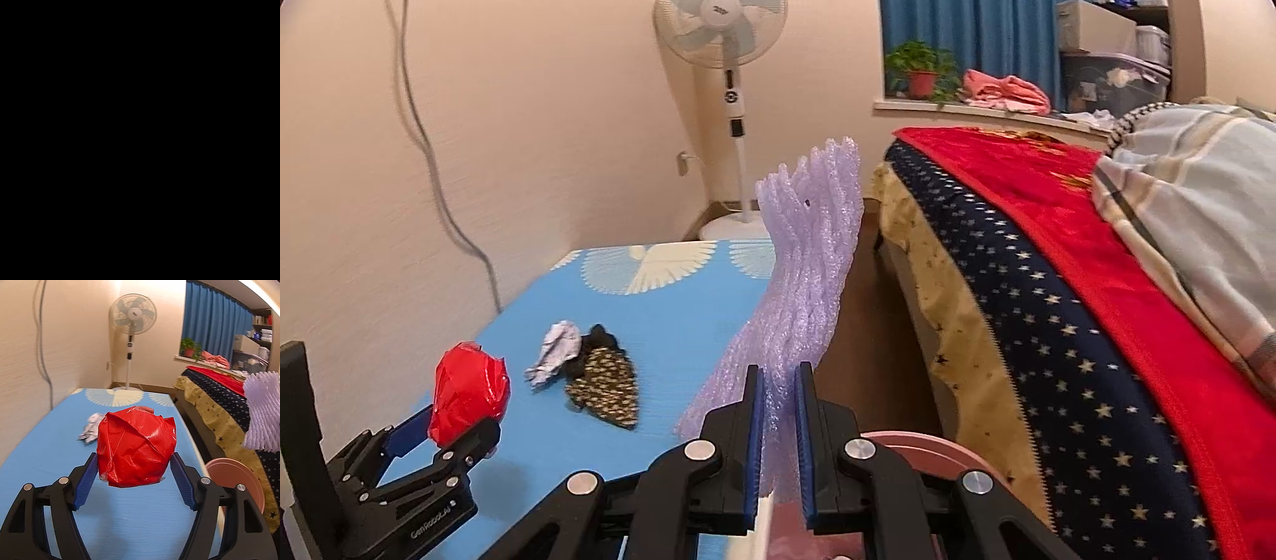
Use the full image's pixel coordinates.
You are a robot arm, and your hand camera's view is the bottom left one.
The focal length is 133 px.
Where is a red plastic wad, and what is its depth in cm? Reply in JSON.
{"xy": [136, 446], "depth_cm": 10.8}
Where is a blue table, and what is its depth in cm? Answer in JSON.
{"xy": [49, 452], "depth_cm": 26.2}
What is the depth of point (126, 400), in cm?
54.1
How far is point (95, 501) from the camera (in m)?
0.188
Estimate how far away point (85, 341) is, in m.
0.590
